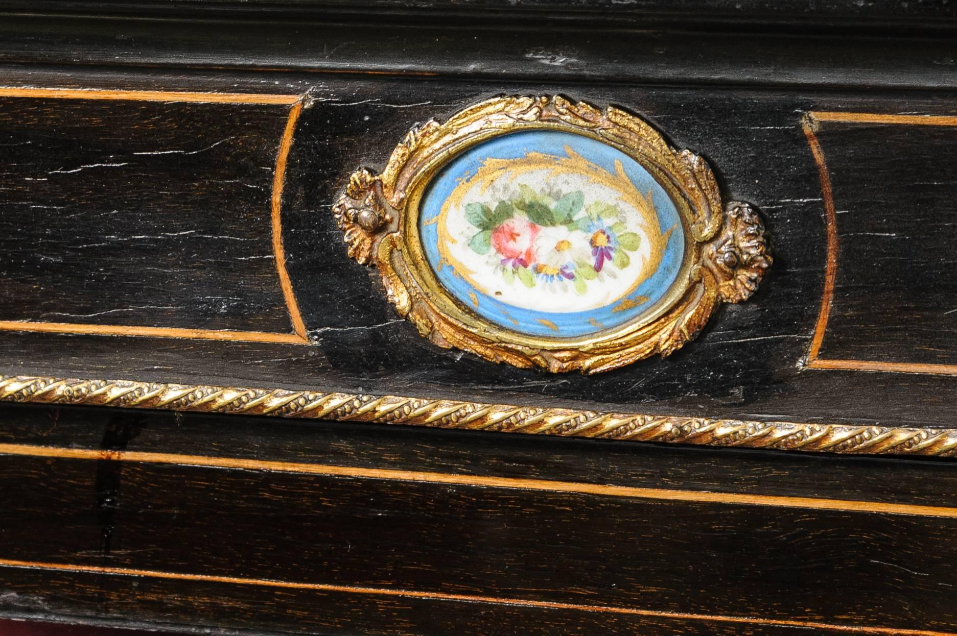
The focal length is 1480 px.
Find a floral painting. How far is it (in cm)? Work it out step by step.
Pixel: (551, 234)
Opposite edges: (421, 218), (681, 249)
Apparent size = √((681 − 421)² + (249 − 218)²) = 262 px
Real size ≈ 5.3 cm
Depth = focal length × real size ÷ apparent size = 1480 × 5.3 ÷ 262 = 29.9 cm
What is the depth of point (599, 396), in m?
0.315
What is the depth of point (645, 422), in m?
0.312
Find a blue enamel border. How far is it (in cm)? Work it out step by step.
Pixel: (533, 316)
Opposite edges: (422, 199), (678, 268)
Apparent size = √((678 − 422)² + (268 − 199)²) = 265 px
Real size ≈ 5.4 cm
Depth = focal length × real size ÷ apparent size = 1480 × 5.4 ÷ 265 = 30.2 cm
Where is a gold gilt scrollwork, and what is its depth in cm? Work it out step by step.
Pixel: (451, 325)
Opposite edges: (333, 211), (769, 260)
Apparent size = √((769 − 333)² + (260 − 211)²) = 439 px
Real size ≈ 8.9 cm
Depth = focal length × real size ÷ apparent size = 1480 × 8.9 ÷ 439 = 30.0 cm
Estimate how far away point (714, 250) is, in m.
0.297
